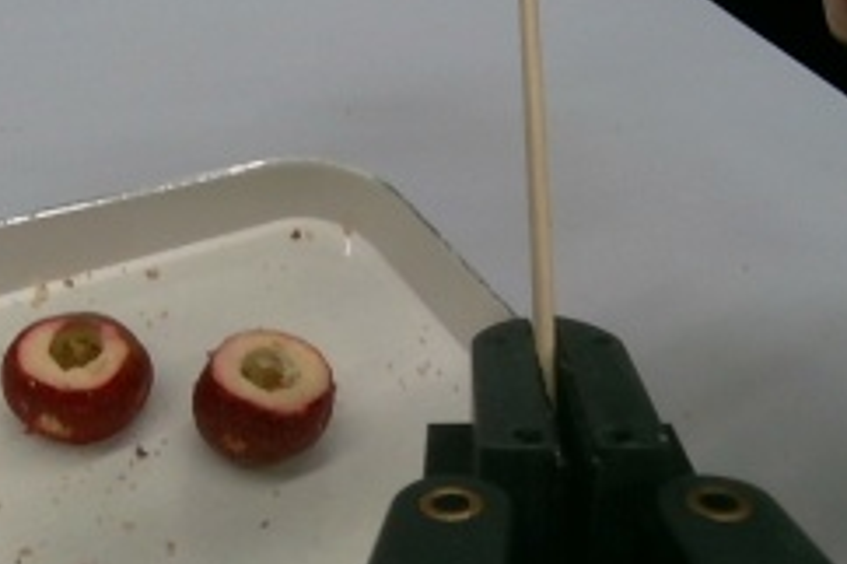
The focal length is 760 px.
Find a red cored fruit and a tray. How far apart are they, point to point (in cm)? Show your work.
Red cored fruit: pixel (78, 366), depth ≈ 16.1 cm
Tray: pixel (22, 544), depth ≈ 15.0 cm
Offset in the image plane ≈ 3.6 cm
Depth offset = 16.1 - 15.0 = 1.1 cm
Straight-line distance = sqrt(offset in the image plane^2 + depth offset^2) = sqrt(3.6^2 + 1.1^2) = 3.8 cm
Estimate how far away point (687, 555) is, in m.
0.06
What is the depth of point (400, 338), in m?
0.21
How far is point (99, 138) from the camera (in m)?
0.24
